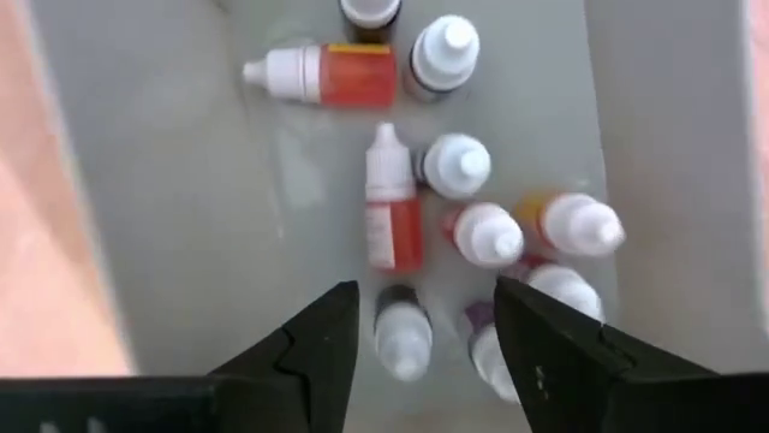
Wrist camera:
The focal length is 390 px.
The approach-axis offset between the TCP and the white cap near (458, 160) is 2.1 centimeters.
I need to move sideways to line up with the white cap near (458, 160), and the move is 1.1 centimeters to the right.
In the wrist camera image, the vertical offset of the white cap near (458, 160) from the gripper's pointing line is 3.2 centimeters up.
